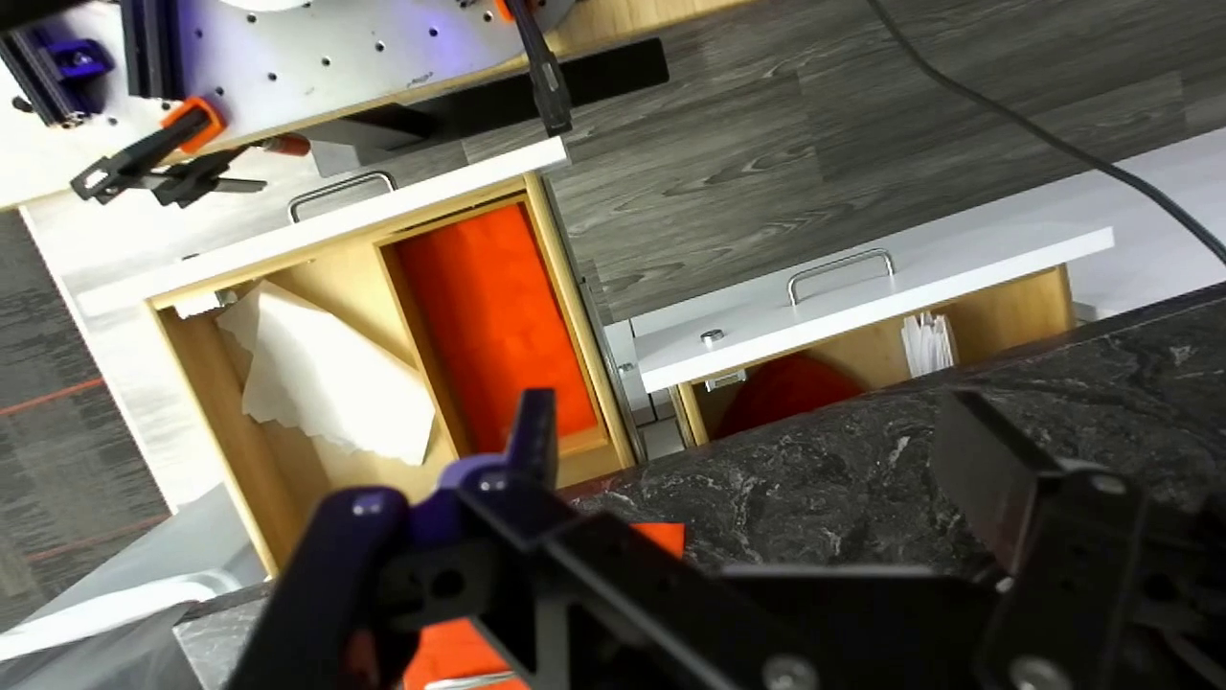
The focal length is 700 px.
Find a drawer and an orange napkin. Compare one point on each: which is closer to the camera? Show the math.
Drawer: pixel (410, 271), depth ≈ 70.5 cm
Orange napkin: pixel (457, 655), depth ≈ 64.0 cm
Comparison: 64.0 < 70.5
Closer: orange napkin
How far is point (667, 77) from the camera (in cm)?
131.8
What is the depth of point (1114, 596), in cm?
8.4
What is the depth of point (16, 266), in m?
1.420
